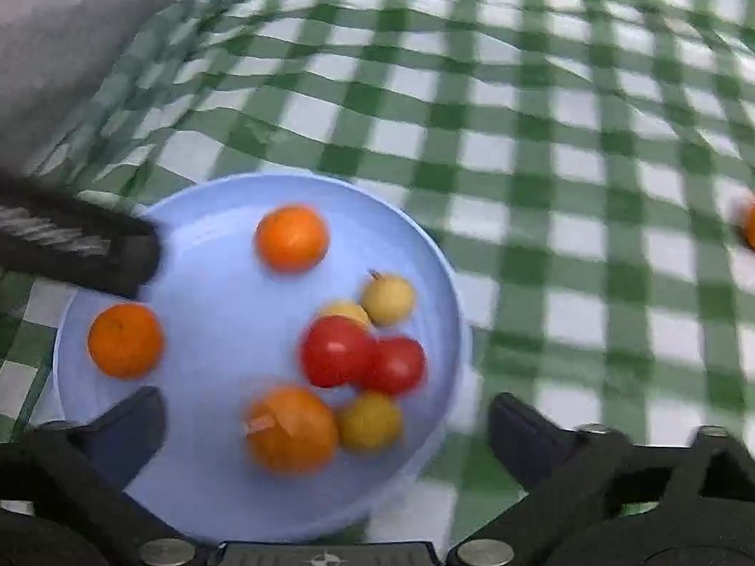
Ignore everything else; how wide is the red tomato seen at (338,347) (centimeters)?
3.0 centimetres.
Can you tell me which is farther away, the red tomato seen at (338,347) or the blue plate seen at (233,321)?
The blue plate.
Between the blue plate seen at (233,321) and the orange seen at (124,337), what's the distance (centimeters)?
5.5 centimetres.
